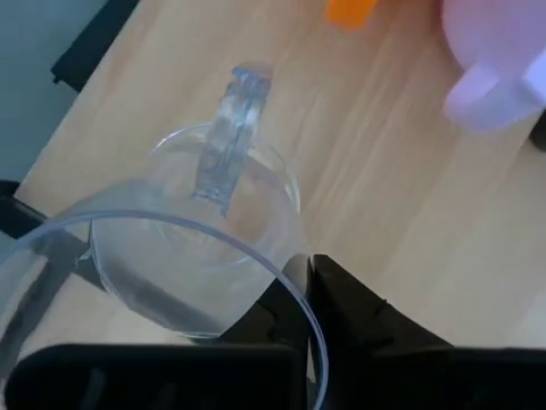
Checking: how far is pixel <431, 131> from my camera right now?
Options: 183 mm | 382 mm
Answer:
183 mm
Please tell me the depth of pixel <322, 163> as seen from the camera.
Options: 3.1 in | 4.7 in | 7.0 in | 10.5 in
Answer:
7.0 in
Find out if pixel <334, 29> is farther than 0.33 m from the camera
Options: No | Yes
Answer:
No
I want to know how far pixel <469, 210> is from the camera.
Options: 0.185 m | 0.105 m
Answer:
0.185 m
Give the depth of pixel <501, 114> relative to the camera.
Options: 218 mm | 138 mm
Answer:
138 mm
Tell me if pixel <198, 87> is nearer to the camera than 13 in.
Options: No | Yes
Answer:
Yes
